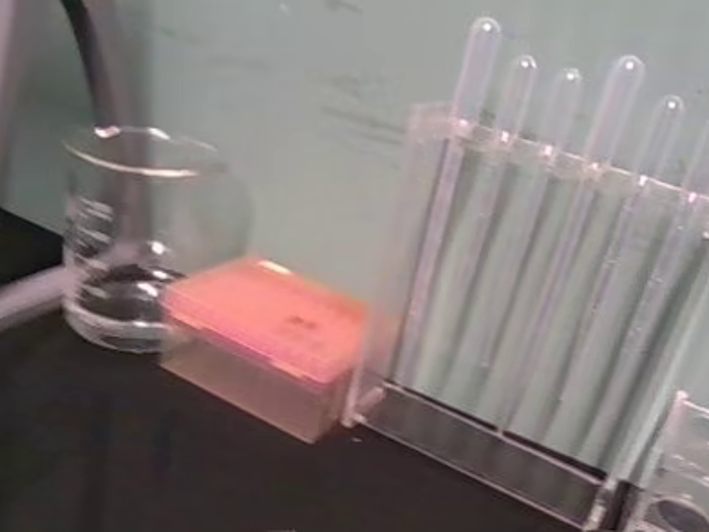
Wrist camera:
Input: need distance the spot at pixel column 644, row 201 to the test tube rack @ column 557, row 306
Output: 3.2 inches
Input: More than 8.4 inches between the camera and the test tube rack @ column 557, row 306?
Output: yes
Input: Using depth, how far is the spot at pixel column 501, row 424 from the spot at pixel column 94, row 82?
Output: 13.0 inches
